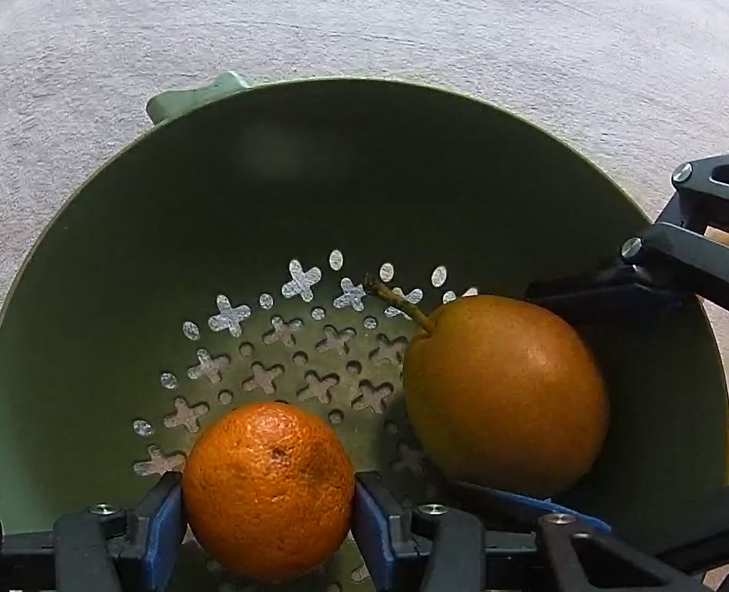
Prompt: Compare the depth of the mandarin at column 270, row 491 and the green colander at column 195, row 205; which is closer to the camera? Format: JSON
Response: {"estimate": "mandarin"}

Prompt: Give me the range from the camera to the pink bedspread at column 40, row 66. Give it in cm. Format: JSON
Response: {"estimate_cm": 31.3}

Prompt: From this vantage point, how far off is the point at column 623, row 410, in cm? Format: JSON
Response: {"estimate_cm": 17.5}

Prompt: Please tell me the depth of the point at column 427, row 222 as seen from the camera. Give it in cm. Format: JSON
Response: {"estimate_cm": 21.7}

